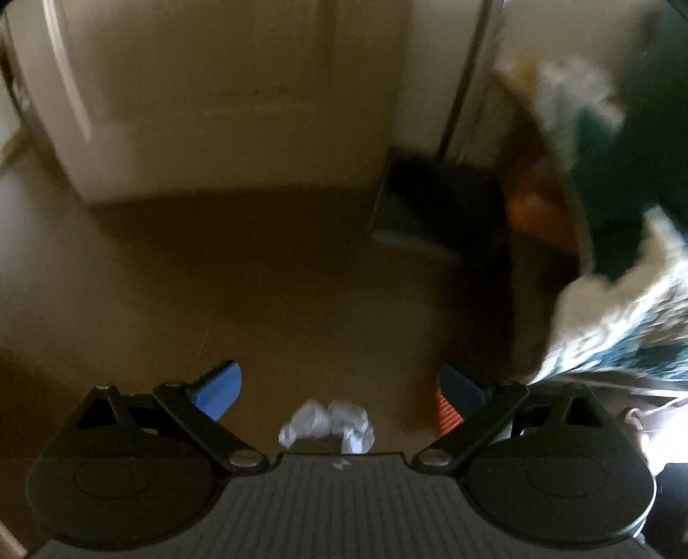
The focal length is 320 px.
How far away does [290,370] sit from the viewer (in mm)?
480

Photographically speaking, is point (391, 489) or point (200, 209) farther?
point (200, 209)

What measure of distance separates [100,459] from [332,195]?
2.223ft

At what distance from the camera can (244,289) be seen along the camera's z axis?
0.552 meters

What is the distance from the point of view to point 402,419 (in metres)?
0.445

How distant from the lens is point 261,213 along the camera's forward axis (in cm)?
65.0

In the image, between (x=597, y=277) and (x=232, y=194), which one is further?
(x=232, y=194)

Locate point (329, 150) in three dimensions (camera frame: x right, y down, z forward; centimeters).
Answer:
(-2.6, -26.0, 59.6)

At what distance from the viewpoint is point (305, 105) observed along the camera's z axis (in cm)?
50.7

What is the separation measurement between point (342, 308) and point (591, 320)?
0.397 meters

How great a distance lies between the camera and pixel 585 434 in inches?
2.03

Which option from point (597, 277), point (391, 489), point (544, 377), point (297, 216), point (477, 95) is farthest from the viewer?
point (297, 216)

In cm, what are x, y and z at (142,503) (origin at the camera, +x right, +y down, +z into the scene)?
(-3.7, 4.1, 3.9)

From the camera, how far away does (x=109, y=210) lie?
652 millimetres

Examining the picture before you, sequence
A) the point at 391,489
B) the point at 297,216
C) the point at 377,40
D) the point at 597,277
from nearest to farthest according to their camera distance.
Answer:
the point at 391,489
the point at 597,277
the point at 377,40
the point at 297,216

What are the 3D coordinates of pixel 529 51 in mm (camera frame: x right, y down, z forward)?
(351, -432, 405)

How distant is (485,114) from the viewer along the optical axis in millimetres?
537

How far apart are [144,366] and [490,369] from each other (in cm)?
59.4

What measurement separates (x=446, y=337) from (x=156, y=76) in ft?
2.278

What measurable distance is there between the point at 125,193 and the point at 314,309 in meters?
0.558

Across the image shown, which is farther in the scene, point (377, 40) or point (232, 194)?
point (232, 194)

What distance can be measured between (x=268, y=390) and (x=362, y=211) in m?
0.404

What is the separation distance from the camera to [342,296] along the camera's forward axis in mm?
553
